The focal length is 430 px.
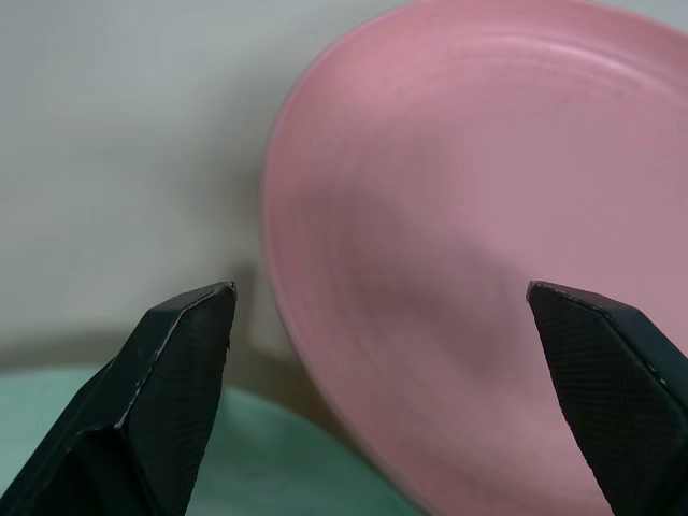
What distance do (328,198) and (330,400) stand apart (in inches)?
2.57

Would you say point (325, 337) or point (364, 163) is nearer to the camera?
point (325, 337)

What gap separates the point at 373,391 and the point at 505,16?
0.165 m

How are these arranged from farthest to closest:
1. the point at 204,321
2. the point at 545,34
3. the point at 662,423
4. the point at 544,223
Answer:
the point at 545,34, the point at 544,223, the point at 204,321, the point at 662,423

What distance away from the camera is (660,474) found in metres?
0.061

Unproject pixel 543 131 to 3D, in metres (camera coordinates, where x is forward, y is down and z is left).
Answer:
(0.164, -0.050, -0.077)

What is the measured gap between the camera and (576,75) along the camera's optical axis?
0.180 meters

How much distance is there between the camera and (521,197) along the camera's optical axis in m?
0.147

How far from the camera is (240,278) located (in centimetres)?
12.0

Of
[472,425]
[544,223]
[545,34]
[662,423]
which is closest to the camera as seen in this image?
[662,423]

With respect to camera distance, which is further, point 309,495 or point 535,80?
point 535,80

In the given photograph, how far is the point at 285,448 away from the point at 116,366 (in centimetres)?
4.6

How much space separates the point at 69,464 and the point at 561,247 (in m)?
0.140

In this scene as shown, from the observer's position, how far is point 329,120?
15.1cm

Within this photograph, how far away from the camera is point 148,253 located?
0.124m

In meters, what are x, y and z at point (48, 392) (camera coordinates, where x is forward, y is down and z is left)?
(0.093, 0.030, 0.066)

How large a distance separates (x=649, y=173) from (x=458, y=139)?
2.96 inches

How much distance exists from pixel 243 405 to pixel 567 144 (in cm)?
14.9

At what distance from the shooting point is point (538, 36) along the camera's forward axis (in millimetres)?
180

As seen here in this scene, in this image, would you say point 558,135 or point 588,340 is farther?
point 558,135

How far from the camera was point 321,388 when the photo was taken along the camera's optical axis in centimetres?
10.2

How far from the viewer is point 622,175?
0.158 metres

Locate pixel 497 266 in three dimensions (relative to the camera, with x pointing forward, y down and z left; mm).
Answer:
(133, 2, -48)
